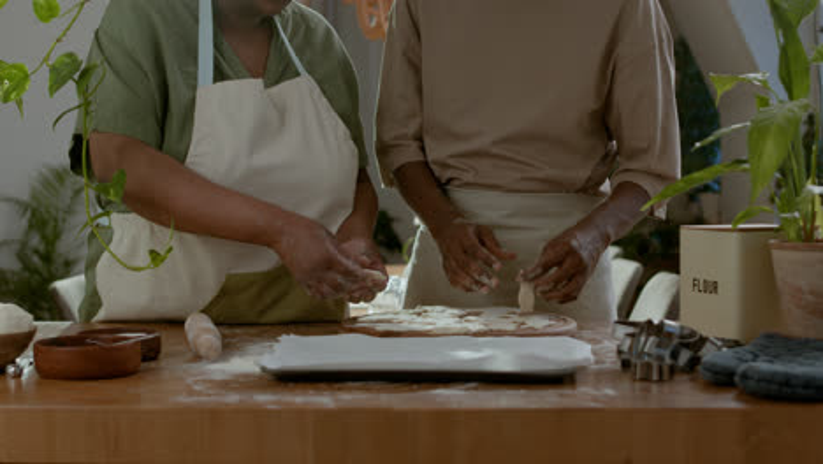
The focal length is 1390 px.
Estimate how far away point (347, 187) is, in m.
2.280
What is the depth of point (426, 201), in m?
2.437
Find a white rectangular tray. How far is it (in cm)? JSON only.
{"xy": [428, 359], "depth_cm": 164.4}
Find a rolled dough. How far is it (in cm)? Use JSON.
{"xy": [461, 322], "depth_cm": 205.8}
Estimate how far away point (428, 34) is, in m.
2.521
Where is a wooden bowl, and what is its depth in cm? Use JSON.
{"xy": [87, 357], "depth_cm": 166.2}
